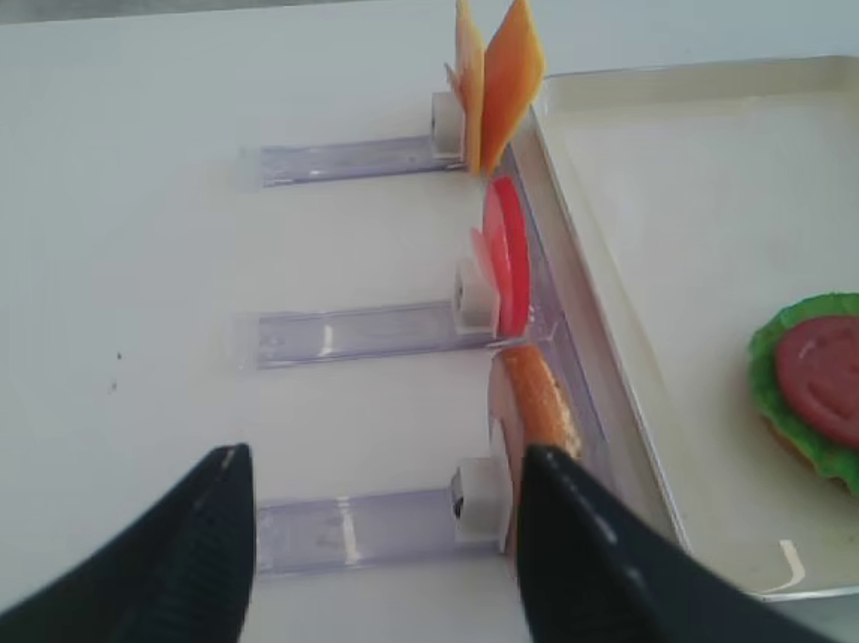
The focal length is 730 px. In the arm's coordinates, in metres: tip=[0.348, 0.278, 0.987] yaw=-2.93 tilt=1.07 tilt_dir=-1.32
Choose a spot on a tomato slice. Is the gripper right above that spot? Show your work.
Tomato slice: pixel (817, 355)
Spot straight below the gripper: below the picture
Offset right in the picture: about 0.194 m
Offset up in the picture: about 0.147 m
Picture right, in the arm's axes = (cos(yaw), sin(yaw)) = (cos(-2.93), sin(-2.93)) = (-0.978, -0.210)
Picture up, in the arm's axes = (-sin(yaw), cos(yaw)) = (0.210, -0.978)
Move = offset right * picture right + offset up * picture up = 0.194 * (-0.978, -0.210) + 0.147 * (0.210, -0.978) = (-0.159, -0.185) m
New position = tip + move = (0.348, 0.278) + (-0.159, -0.185) = (0.189, 0.093) m
Distance to move = sqrt((-0.159)^2 + (-0.185)^2) = 0.244 m
Lined up (within 0.02 m)? 0.244 >= 0.02, so no
